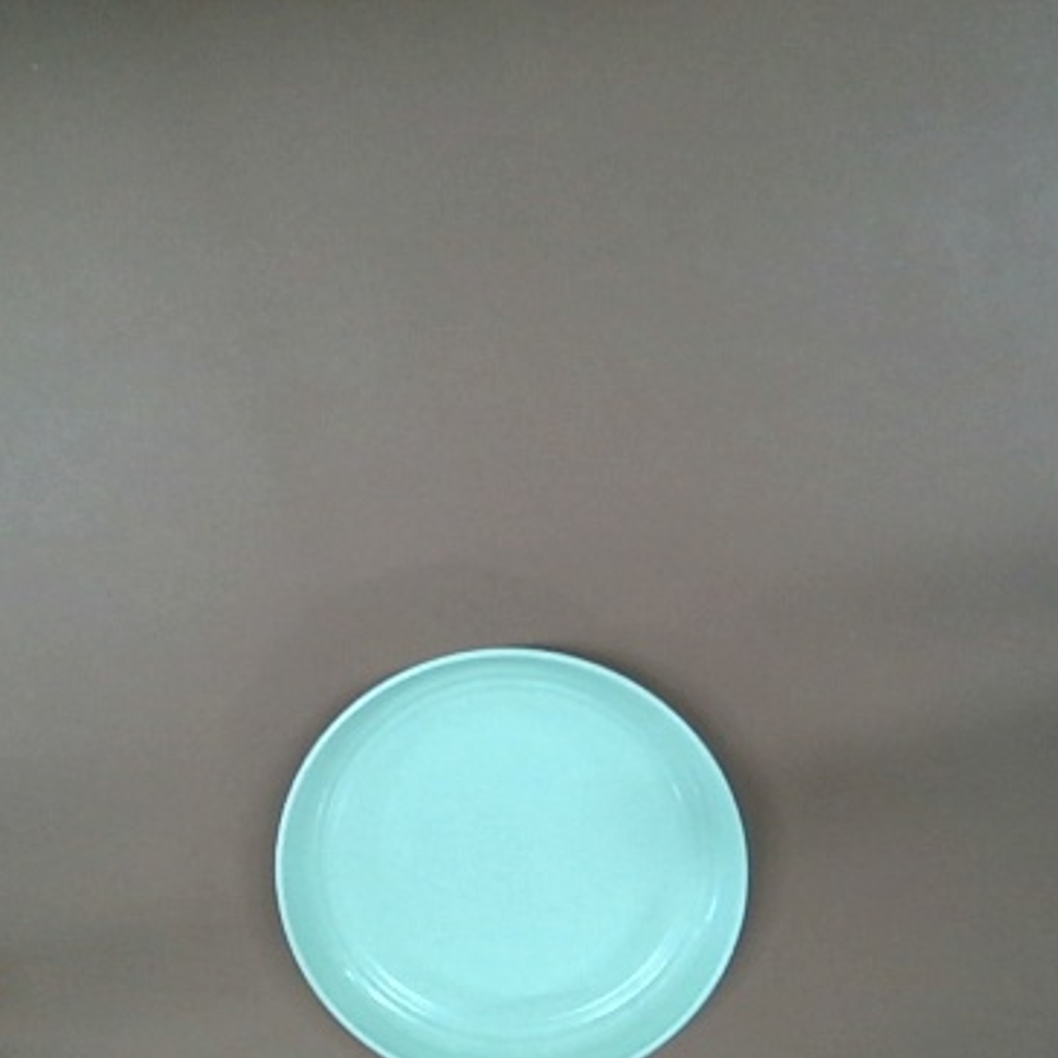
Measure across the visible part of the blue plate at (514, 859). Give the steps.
True size ≈ 19.8 cm
Edge pixels: (276, 871), (746, 871)
Apparent size = 746 − 276 = 470 px
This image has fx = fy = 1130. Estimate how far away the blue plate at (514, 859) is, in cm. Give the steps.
Distance = focal length × true size ÷ apparent size = 1130 × 19.8 ÷ 470 = 47.6 cm
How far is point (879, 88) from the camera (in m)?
0.42
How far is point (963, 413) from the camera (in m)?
0.44
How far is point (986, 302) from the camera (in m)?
0.43
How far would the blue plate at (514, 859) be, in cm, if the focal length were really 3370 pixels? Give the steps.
Distance = focal length × true size ÷ apparent size = 3370 × 19.8 ÷ 470 = 142.0 cm
